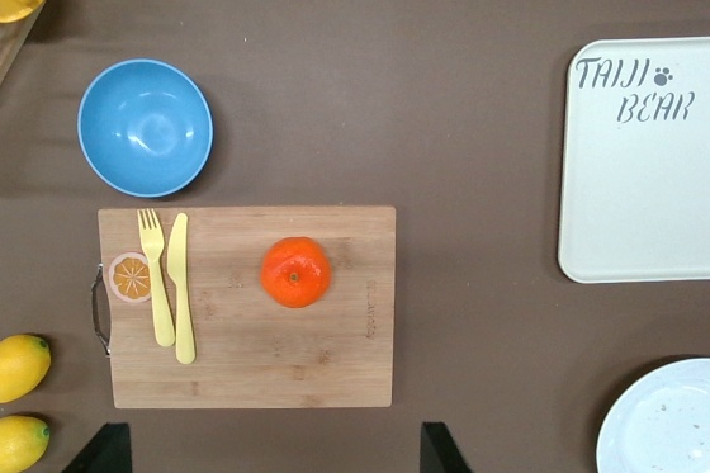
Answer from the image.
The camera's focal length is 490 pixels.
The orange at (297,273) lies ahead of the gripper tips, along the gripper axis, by 12.9 inches.
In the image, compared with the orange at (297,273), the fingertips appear lower.
